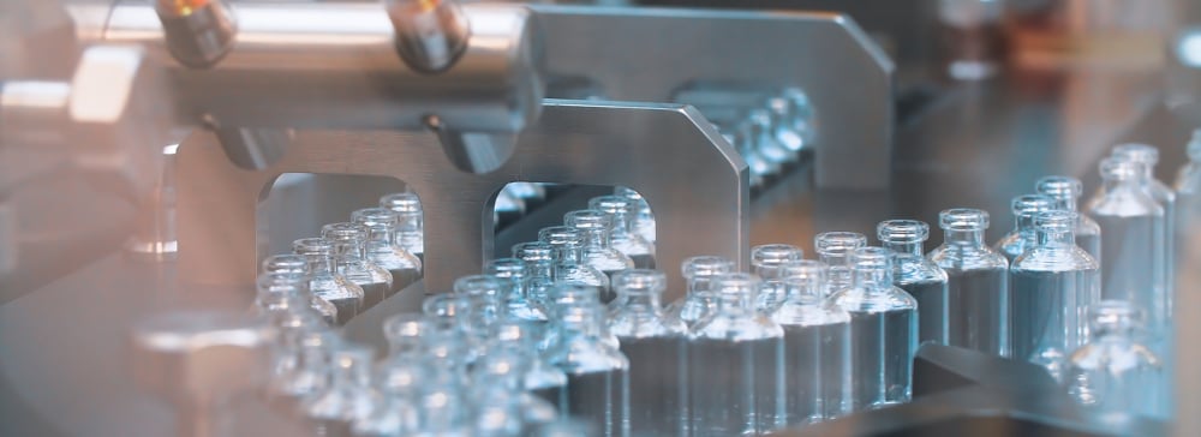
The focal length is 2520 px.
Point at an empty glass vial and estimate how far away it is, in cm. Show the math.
Position in the image: (1131, 240)
Opposite edges: (1116, 159), (1153, 331)
Apparent span = sqrt((1153 - 1116)^2 + (331 - 159)^2) = 176 px
Physical span ≈ 4.8 cm
Distance = focal length * physical span / apparent span = 2520 * 4.8 / 176 = 68.7 cm
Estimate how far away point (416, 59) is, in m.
0.520
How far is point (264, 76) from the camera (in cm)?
53.0
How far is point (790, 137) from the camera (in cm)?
82.1
